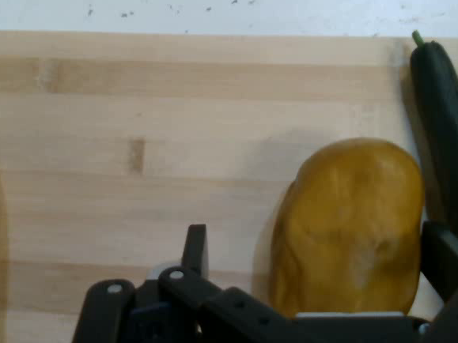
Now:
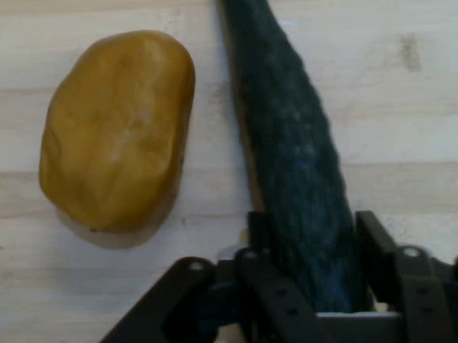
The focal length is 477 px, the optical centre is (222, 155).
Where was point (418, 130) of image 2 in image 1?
out of view
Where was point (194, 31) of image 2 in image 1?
[386, 128]
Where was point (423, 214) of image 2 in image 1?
out of view
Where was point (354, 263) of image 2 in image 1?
out of view
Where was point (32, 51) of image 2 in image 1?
[220, 138]
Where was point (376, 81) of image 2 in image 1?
out of view
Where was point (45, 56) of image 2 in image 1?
[234, 144]
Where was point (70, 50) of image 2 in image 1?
[259, 140]
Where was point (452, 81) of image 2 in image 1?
out of view
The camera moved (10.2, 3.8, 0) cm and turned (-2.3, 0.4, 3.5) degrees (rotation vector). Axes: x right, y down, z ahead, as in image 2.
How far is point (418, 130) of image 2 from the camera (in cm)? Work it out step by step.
Match in image 1: out of view, so can't triangulate
Depth by eye ≈ 23.2 cm
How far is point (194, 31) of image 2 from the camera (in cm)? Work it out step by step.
Match in image 1: (386, 128)
Lens distortion: small
With the camera's turn undone = (386, 128) rotated by (2.3, -0.4, -3.5) degrees = (380, 99)
Shift in x = 380 - 194 = 186 px
Pixels from centre = 380 - 222 = 158 px
Depth = (focal length × move right - pixels from centre × move ahead) / shift = (477 × 10.2 - 158 × 0) / 186 = (4865.4 - 0) / 186 = 4865.4 / 186 = 26.2 cm
